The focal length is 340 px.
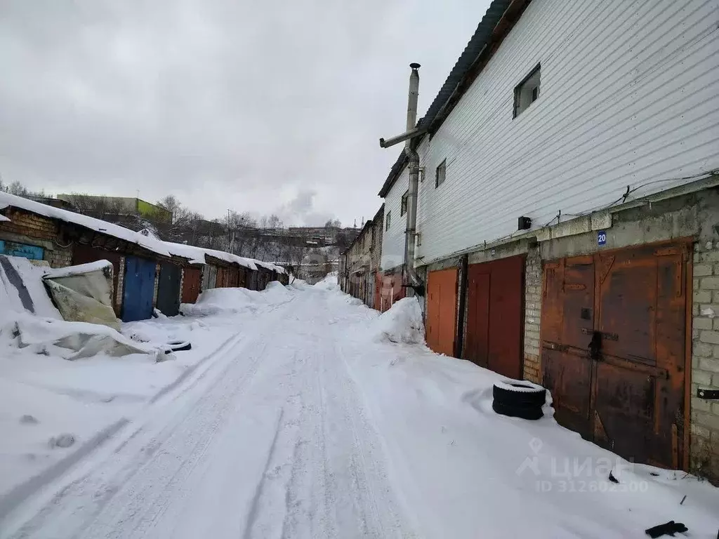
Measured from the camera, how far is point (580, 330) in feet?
15.1

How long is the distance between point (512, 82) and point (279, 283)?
28.4m

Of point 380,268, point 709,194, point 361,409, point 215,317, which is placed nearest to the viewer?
point 709,194

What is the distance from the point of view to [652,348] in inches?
139

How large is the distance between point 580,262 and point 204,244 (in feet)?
145

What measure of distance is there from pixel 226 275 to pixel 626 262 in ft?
70.6

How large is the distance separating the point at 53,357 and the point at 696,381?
26.1 ft

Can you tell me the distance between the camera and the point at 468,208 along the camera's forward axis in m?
8.43

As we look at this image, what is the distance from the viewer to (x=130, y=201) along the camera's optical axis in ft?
154

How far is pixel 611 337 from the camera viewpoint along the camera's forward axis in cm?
407

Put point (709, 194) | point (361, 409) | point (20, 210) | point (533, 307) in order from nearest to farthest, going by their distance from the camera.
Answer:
point (709, 194) → point (361, 409) → point (533, 307) → point (20, 210)

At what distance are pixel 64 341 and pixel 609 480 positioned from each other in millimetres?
7501

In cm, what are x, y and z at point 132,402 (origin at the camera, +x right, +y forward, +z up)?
(-291, 436, -170)

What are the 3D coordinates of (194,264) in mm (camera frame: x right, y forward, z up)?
(-7845, 16219, 251)

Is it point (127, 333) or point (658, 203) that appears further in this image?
point (127, 333)

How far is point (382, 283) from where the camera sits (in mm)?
17812

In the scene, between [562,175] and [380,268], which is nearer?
[562,175]

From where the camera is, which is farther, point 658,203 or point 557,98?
point 557,98

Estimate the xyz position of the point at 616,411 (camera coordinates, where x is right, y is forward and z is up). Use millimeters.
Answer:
(2960, 3926, -1640)

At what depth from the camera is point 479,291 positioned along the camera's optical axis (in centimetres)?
764

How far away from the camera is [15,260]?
6.78 metres

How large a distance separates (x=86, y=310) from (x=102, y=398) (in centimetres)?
430

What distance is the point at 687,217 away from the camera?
10.9ft
